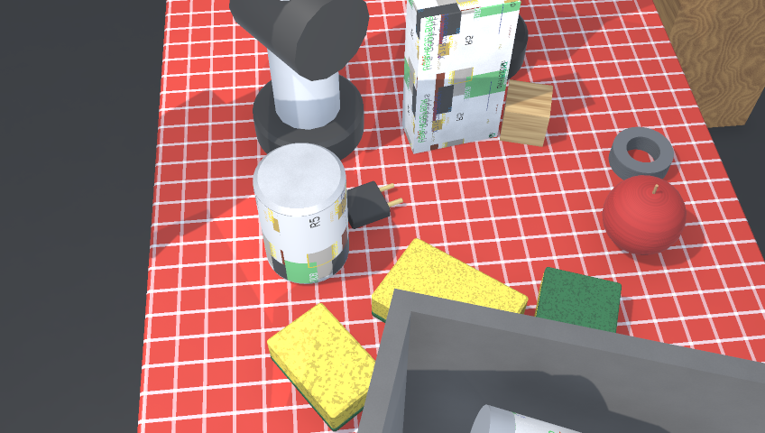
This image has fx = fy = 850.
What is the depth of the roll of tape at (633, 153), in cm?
79.7
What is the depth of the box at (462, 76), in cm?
77.5
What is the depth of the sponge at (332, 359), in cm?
66.0
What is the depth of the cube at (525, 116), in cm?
82.2
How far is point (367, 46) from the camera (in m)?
0.914
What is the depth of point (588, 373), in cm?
48.8
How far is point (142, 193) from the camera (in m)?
1.684
